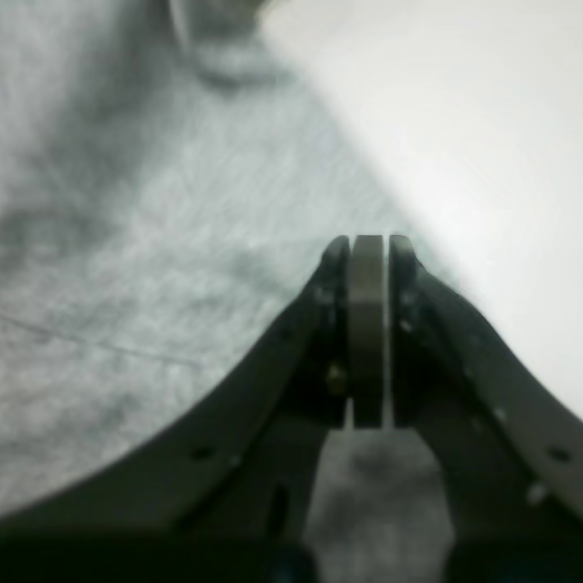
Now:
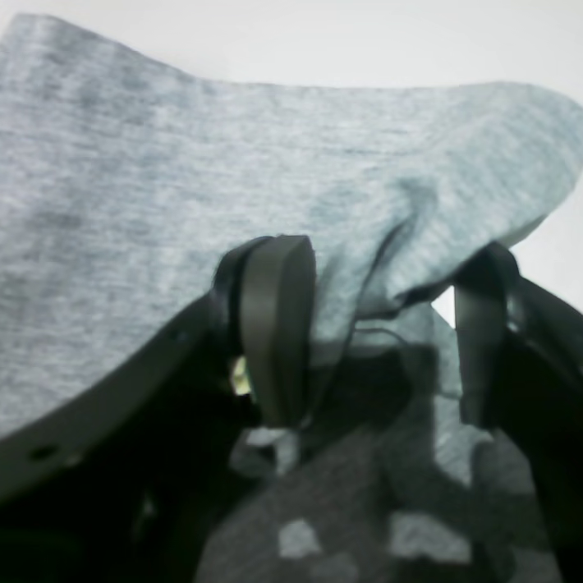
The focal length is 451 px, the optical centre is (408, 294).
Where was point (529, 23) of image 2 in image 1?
out of view
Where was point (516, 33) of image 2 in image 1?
out of view
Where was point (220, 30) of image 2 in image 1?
out of view
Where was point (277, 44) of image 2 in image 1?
out of view
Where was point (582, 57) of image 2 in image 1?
out of view
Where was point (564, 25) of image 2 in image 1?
out of view
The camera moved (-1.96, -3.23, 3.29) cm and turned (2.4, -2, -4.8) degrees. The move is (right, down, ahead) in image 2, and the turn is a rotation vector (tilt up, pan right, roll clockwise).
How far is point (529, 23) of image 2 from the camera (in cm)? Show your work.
Match in image 1: out of view, so can't triangulate
Estimated depth: about 13.2 cm
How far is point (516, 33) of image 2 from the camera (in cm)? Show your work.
Match in image 1: out of view, so can't triangulate
Estimated depth: about 13.2 cm
